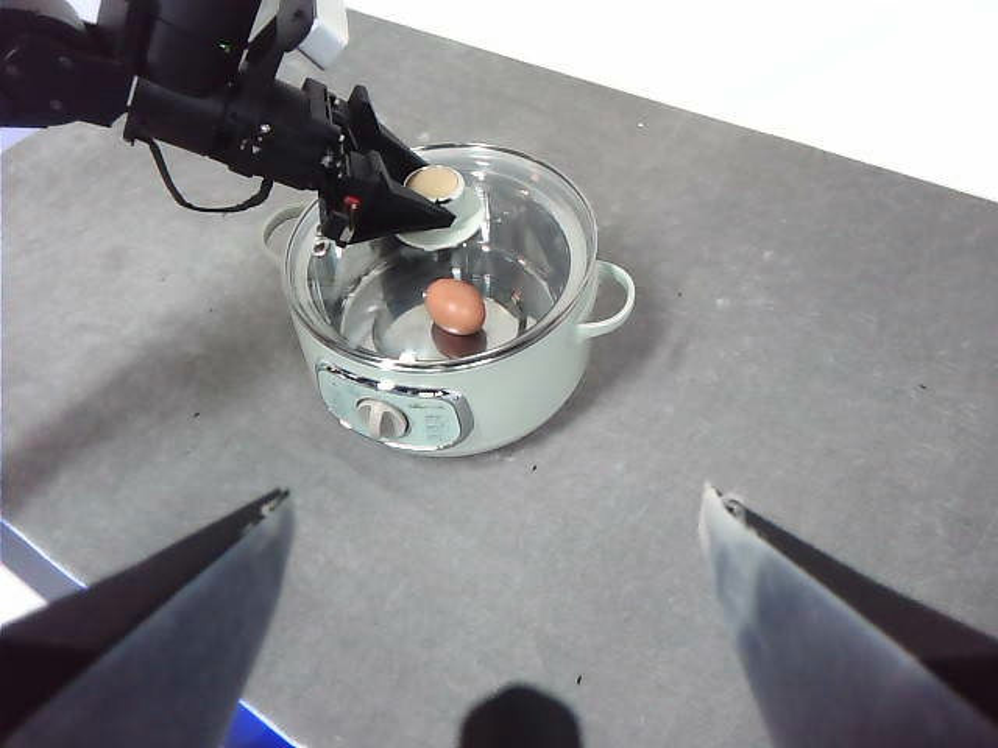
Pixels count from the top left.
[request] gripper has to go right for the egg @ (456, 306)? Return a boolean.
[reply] false
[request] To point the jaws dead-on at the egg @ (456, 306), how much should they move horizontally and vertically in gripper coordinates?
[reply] left 0.043 m and down 0.082 m
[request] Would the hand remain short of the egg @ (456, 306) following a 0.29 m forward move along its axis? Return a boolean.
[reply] true
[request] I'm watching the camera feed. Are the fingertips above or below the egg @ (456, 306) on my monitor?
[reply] below
